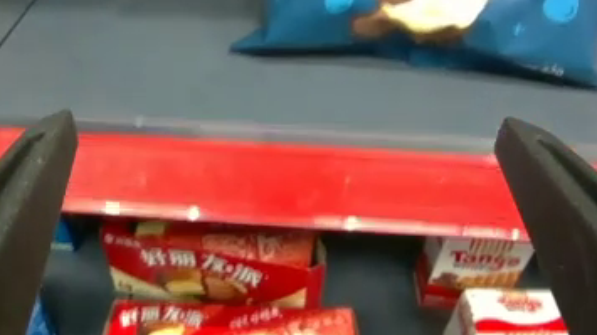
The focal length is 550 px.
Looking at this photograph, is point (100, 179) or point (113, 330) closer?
point (100, 179)

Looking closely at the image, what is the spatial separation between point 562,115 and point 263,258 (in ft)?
1.214

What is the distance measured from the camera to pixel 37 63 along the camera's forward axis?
308mm

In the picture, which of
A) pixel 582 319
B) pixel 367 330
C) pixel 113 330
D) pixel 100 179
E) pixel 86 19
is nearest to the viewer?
pixel 582 319

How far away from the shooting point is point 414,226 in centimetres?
28.3

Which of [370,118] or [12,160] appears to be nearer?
[12,160]

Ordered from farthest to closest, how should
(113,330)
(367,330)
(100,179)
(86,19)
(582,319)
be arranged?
(367,330) > (113,330) > (86,19) > (100,179) > (582,319)

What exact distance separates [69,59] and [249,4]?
125 millimetres

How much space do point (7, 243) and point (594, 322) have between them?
0.095 metres

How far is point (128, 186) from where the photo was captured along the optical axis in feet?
0.879

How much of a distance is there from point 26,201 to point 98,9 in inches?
11.89

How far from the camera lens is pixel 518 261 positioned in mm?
636

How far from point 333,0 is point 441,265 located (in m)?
0.436

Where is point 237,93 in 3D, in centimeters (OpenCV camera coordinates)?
(-3.4, -4.0, 29.1)

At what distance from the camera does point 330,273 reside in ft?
2.320

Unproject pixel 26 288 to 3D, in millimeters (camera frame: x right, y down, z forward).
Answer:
(-47, 21, 91)

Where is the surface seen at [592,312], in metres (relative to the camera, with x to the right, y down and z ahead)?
(0.047, 0.023, 0.094)

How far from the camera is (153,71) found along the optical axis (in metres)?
0.304

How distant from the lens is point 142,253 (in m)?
0.625

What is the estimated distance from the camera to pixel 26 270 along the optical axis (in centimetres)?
9.1

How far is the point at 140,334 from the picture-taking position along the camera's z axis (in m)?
0.525

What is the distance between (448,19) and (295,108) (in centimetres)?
8.9

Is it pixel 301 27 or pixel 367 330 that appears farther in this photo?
pixel 367 330
